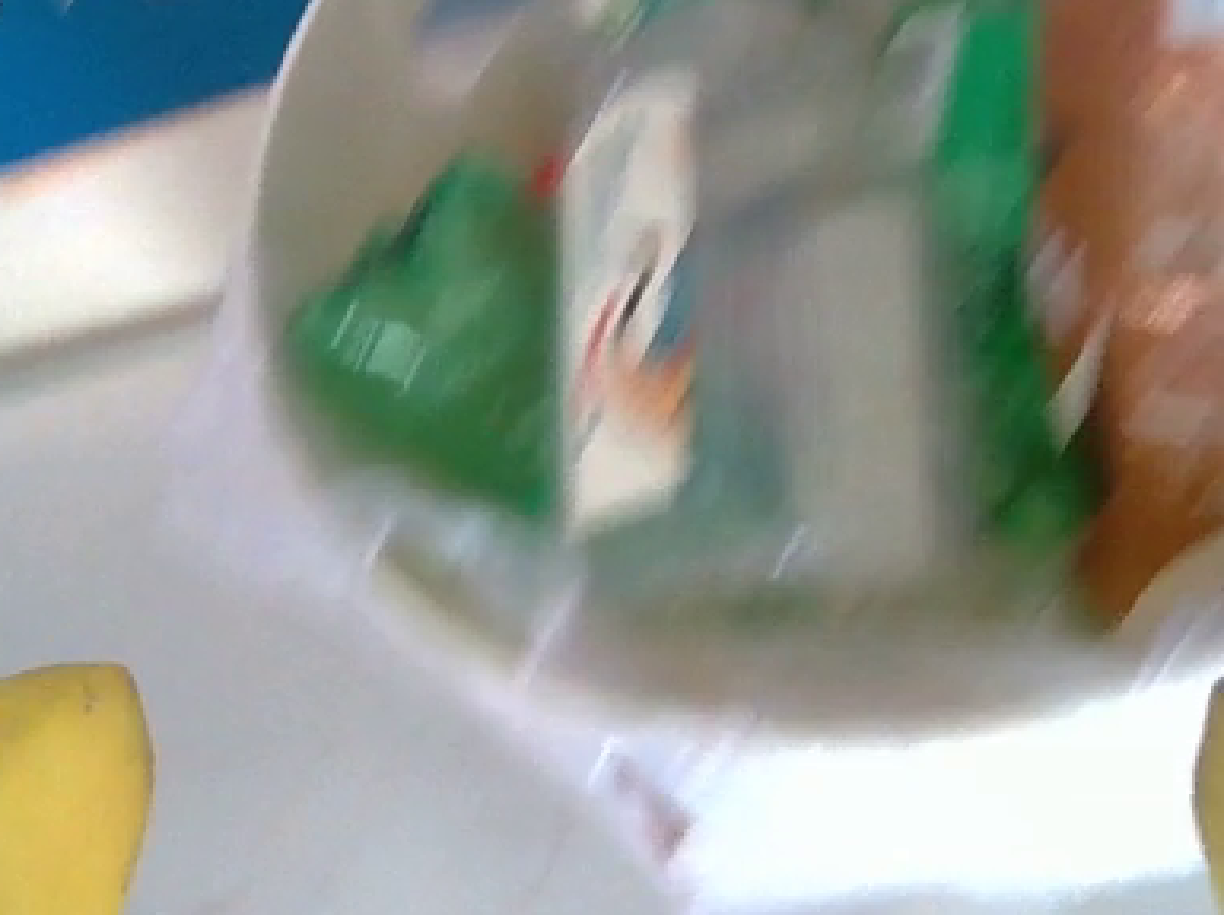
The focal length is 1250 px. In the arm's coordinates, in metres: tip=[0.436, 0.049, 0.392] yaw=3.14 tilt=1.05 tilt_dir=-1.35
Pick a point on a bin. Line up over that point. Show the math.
Bin: pixel (920, 795)
Where the gripper would land: (952, 887)
Error right in the image ≈ 0.001 m
Error up in the image ≈ 0.010 m
Image right, in the arm's axes = (cos(yaw), sin(yaw)) = (cos(3.14), sin(3.14)) = (-1.000, 0.002)
Image up, in the arm's axes = (-sin(yaw), cos(yaw)) = (-0.002, -1.000)
Move = error right × image right + error up × image up = 0.001 × (-1.000, 0.002) + 0.010 × (-0.002, -1.000) = (-0.001, -0.010) m
New position = tip + move = (0.436, 0.049) + (-0.001, -0.010) = (0.435, 0.039) m
Length of the move = √((-0.001)² + (-0.010)²) = 0.010 m
Lined up to begin with (within 0.02 m)? 0.010 < 0.02, so yes
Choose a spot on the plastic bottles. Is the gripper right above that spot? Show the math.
Plastic bottles: pixel (758, 351)
Where the gripper would land: (952, 887)
Error right in the image ≈ -0.015 m
Error up in the image ≈ 0.074 m
Image right, in the arm's axes = (cos(yaw), sin(yaw)) = (cos(3.14), sin(3.14)) = (-1.000, 0.002)
Image up, in the arm's axes = (-sin(yaw), cos(yaw)) = (-0.002, -1.000)
Move = error right × image right + error up × image up = -0.015 × (-1.000, 0.002) + 0.074 × (-0.002, -1.000) = (0.015, -0.074) m
New position = tip + move = (0.436, 0.049) + (0.015, -0.074) = (0.451, -0.025) m
Length of the move = √(0.015² + (-0.074)²) = 0.076 m
Lined up (within 0.02 m)? 0.076 ≥ 0.02, so no
